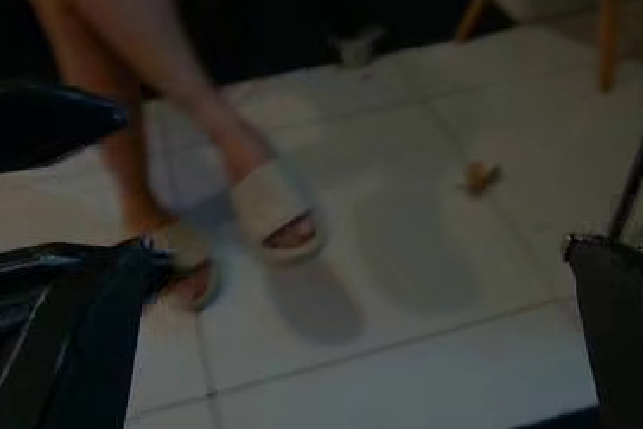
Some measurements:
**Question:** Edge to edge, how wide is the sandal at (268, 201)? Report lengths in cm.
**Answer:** 8.8 centimeters

